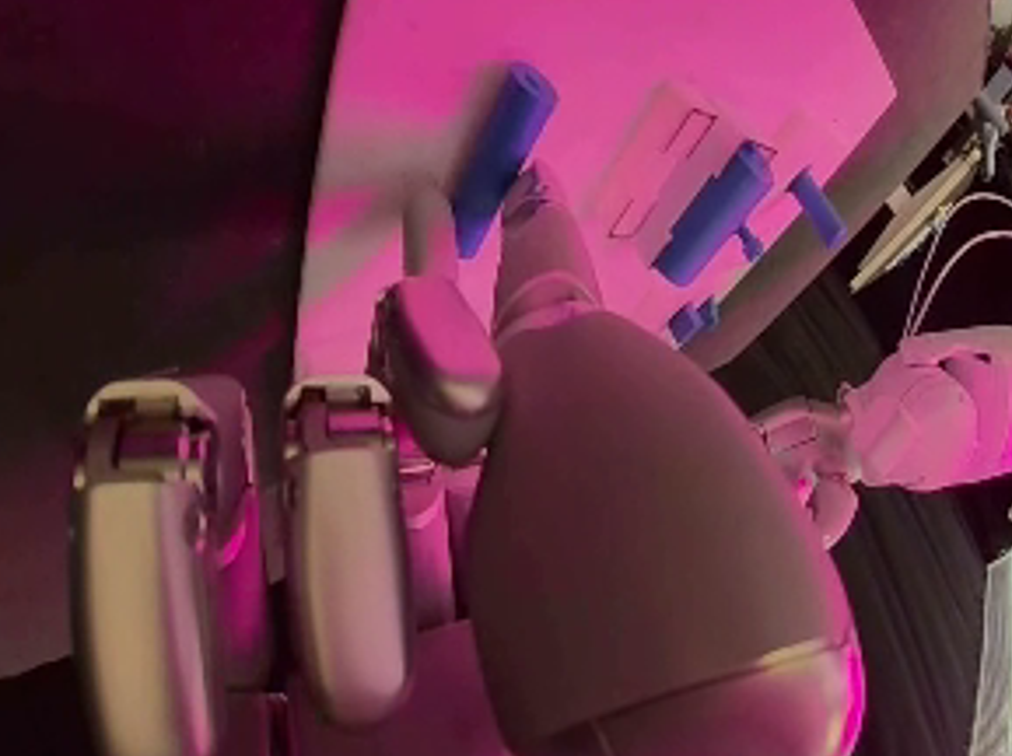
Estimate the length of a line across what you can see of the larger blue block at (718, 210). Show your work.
Real size: about 6.4 cm
Edges: (663, 270), (770, 154)
Size in pixels = sqrt((770 - 663)^2 + (270 - 154)^2) = 158 px
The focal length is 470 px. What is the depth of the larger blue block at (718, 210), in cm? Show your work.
Depth = focal length * real size / size in pixels = 470 * 6.4 / 158 = 19.0 cm
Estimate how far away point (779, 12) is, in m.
0.154
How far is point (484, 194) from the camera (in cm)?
13.8
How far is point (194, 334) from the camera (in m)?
0.126
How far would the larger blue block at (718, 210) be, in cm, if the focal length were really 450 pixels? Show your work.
Depth = focal length * real size / size in pixels = 450 * 6.4 / 158 = 18.2 cm
